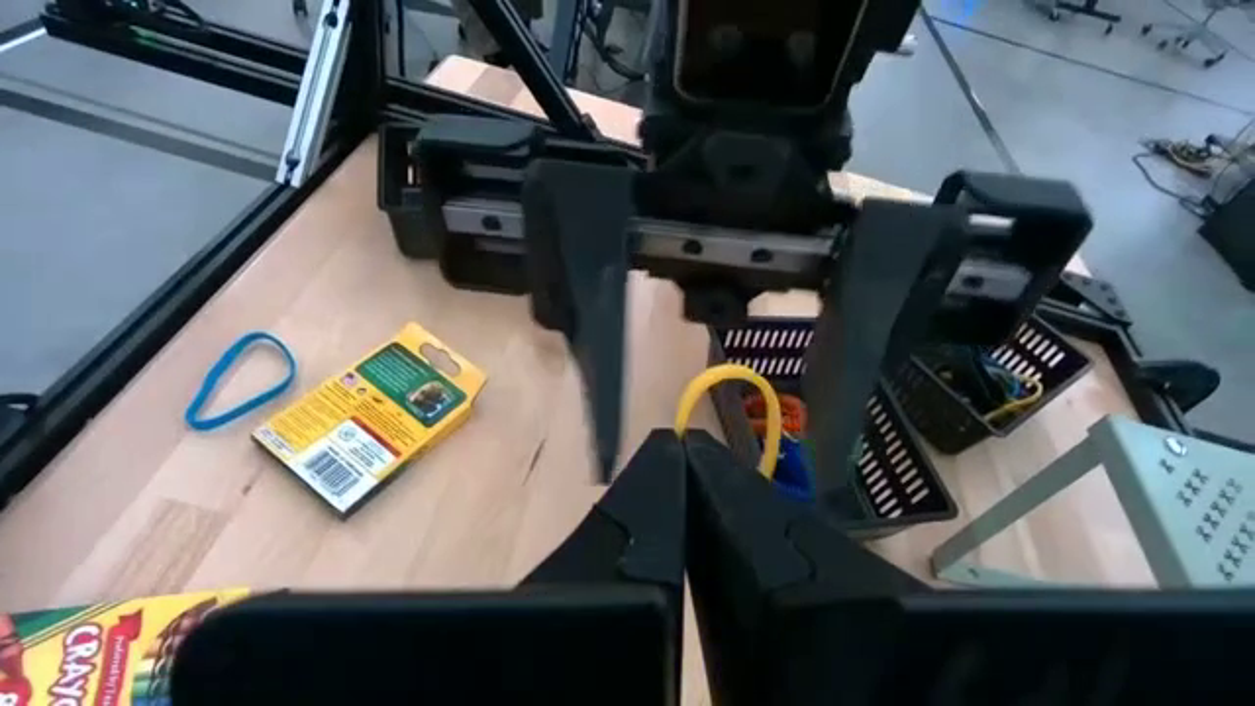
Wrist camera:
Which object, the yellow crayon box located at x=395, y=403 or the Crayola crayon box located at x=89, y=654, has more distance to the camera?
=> the yellow crayon box
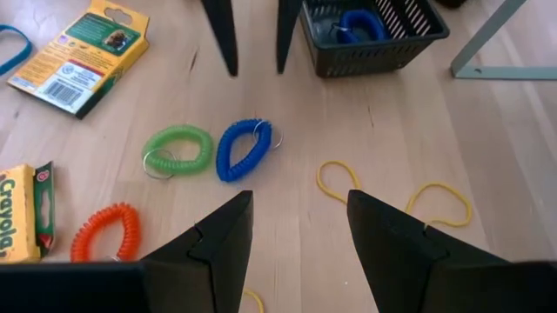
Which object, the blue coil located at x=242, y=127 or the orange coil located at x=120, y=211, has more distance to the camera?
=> the blue coil
